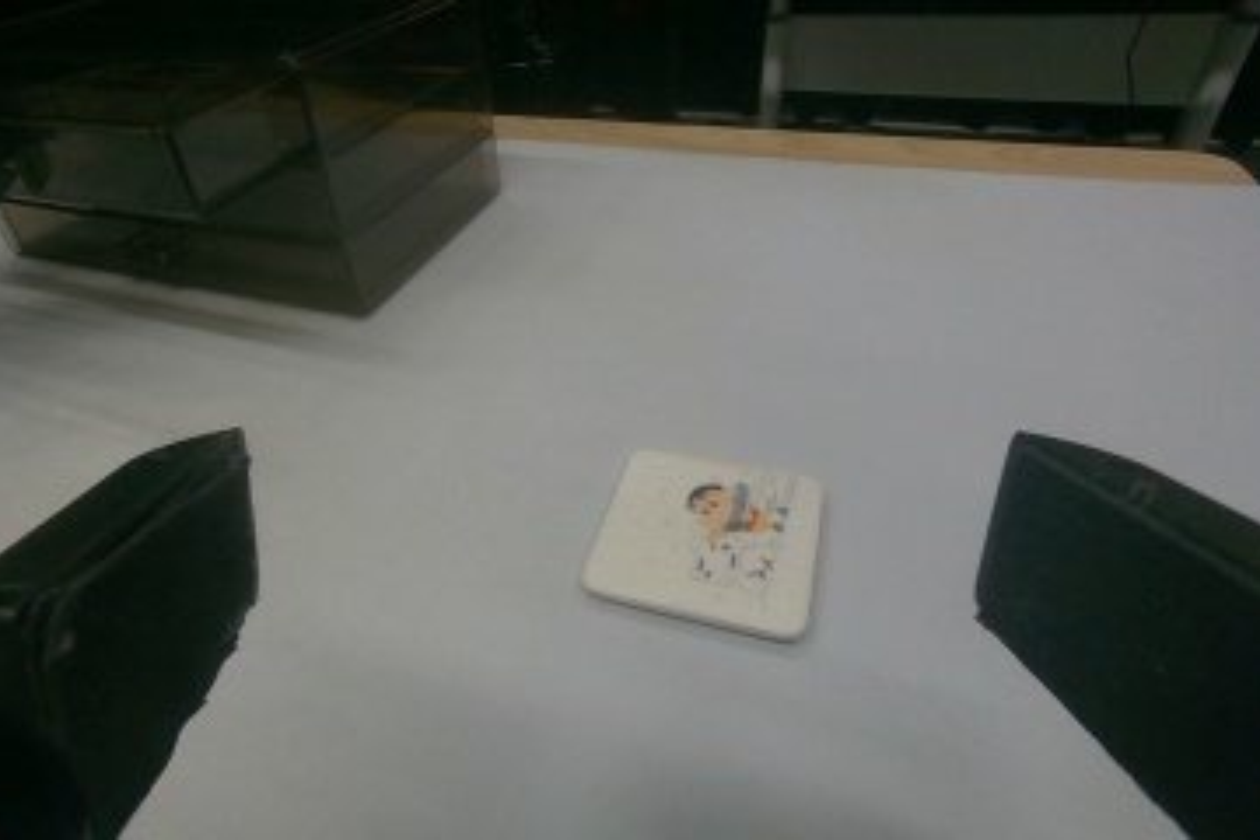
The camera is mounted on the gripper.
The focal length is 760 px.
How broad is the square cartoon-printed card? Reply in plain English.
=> The width across the square cartoon-printed card works out to 5.7 centimetres.
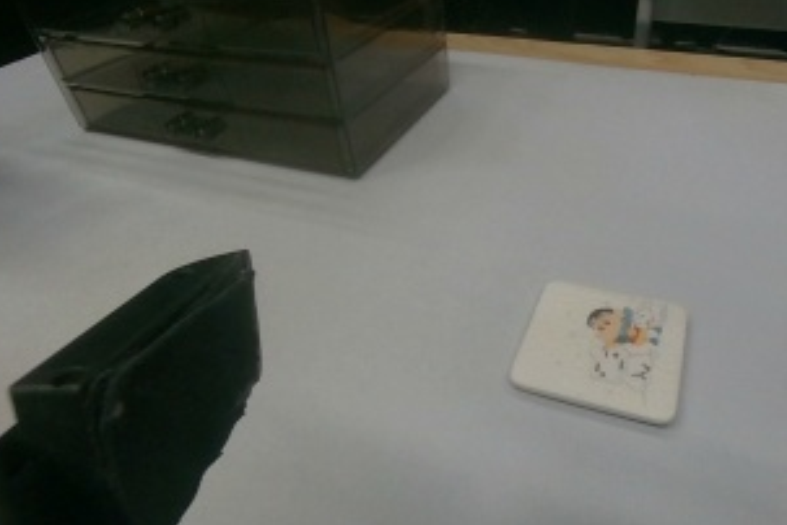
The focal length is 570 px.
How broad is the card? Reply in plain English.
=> The width across the card works out to 5.8 centimetres.
